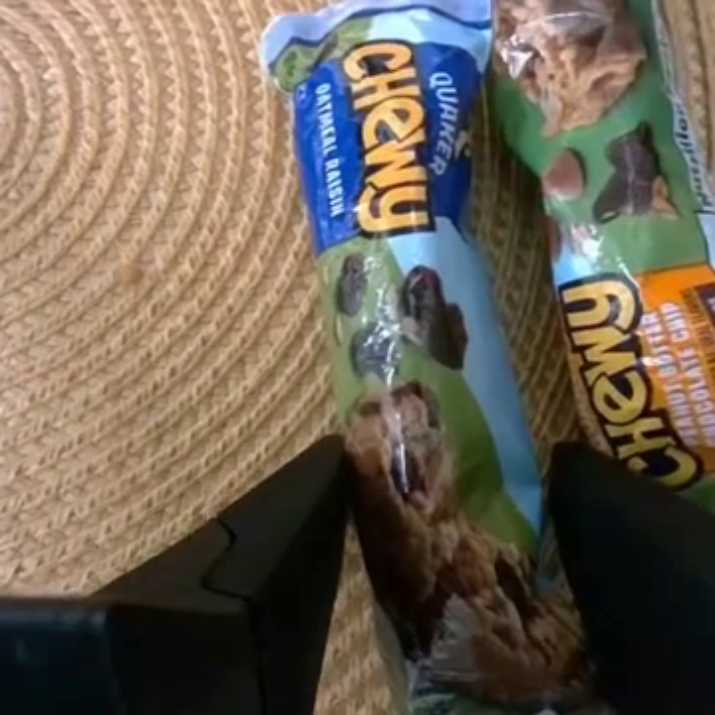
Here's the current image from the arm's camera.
Give the pixel coordinates of a blue label. Answer in JSON.
Answer: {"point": [445, 175]}
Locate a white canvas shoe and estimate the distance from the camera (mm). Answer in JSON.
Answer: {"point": null, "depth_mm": null}
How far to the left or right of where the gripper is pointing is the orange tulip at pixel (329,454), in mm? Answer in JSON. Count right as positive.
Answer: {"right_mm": null}
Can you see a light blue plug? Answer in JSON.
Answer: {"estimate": false}
wrist view, how much up or down to line the jaws with the brown-orange label at pixel (658,358), in mm? Answer in JSON. Count down as positive.
Answer: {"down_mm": -24}
